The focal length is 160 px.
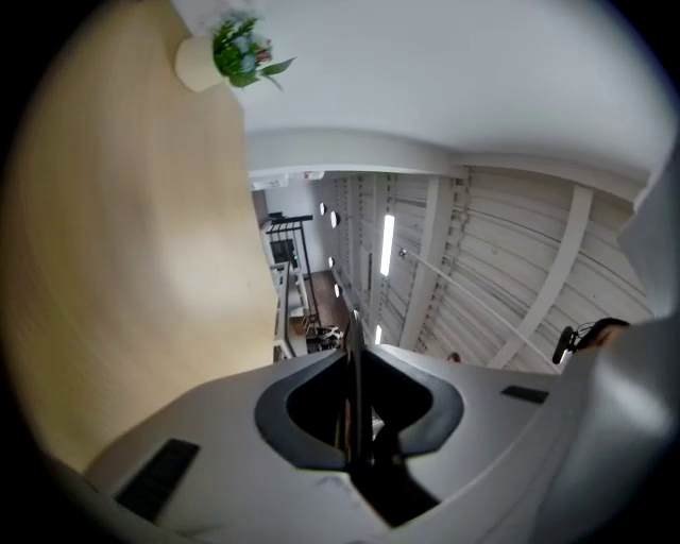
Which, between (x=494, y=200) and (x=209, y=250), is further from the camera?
(x=494, y=200)

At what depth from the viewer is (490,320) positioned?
1.652m

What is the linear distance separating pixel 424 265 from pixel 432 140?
1792mm

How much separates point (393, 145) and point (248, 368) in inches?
65.54

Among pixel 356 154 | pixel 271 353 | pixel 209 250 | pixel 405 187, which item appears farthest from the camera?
pixel 405 187

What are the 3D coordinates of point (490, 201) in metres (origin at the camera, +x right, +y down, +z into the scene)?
(1.586, -0.753, 1.401)

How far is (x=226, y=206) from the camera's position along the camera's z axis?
15.36 inches

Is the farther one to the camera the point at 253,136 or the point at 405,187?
the point at 405,187

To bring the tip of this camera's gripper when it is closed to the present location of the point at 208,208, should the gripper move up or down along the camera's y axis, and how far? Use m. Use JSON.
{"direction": "up", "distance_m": 0.193}

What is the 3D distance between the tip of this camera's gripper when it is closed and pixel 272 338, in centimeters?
67.7

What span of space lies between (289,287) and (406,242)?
8.189ft

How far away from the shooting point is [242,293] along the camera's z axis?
1.430 feet

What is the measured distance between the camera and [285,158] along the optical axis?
0.991 metres

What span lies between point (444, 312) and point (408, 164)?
2.409m

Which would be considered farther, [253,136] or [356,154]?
[356,154]

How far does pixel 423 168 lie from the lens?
52.39 inches

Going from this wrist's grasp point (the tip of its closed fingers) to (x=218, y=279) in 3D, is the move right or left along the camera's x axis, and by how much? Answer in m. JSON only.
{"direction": "left", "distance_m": 0.322}

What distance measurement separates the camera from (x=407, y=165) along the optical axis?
1273 millimetres

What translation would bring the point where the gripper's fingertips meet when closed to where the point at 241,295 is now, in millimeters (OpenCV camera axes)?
(-344, 35, 317)

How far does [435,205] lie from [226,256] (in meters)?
2.198

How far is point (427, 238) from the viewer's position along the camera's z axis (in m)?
2.139

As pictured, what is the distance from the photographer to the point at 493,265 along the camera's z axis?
1.535 meters

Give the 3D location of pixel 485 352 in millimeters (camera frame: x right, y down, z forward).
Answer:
(1916, 1230, 1725)

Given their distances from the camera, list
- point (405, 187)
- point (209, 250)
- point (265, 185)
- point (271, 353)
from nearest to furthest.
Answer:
1. point (209, 250)
2. point (271, 353)
3. point (265, 185)
4. point (405, 187)

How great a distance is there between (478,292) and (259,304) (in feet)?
7.888

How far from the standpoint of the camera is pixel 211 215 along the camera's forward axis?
1.007 ft

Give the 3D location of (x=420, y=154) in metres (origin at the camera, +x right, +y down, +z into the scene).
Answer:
(0.641, -1.054, 1.242)
